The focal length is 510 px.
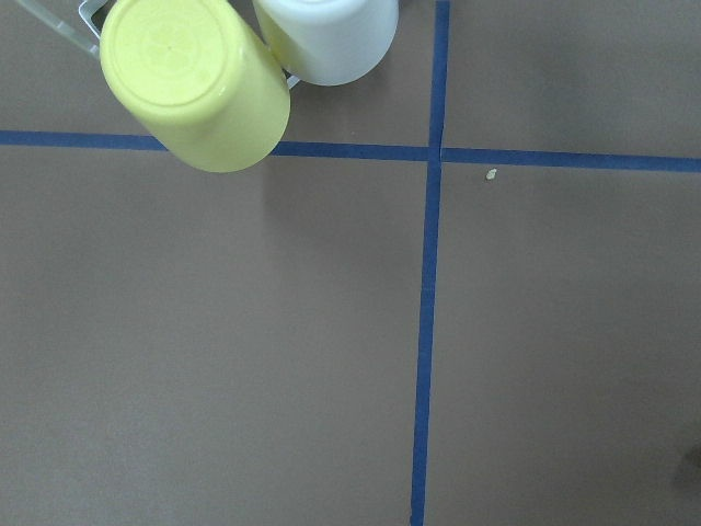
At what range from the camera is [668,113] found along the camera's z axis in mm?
345

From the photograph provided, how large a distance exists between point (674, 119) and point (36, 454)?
0.506 metres

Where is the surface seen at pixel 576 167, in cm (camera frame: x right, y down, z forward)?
(15.4, -6.8, 34.9)

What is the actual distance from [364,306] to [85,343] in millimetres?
199

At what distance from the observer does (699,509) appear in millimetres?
359

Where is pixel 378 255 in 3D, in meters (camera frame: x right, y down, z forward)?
(0.019, -0.007, 0.354)

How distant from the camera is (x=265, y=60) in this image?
227mm

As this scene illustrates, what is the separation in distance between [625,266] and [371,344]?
18.3 centimetres

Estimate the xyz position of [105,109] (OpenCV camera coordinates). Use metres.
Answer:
(-0.170, -0.109, 0.352)

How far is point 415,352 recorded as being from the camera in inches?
14.07

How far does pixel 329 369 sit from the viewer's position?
1.178 feet

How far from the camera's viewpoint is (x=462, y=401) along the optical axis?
1.176 feet

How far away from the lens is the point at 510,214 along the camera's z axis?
35.1cm

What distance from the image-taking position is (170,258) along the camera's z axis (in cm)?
35.7

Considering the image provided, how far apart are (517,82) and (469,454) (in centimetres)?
26.0

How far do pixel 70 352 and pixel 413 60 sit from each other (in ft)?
1.033

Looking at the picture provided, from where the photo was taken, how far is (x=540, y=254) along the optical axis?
0.352 metres

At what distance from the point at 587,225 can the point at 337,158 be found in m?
0.178
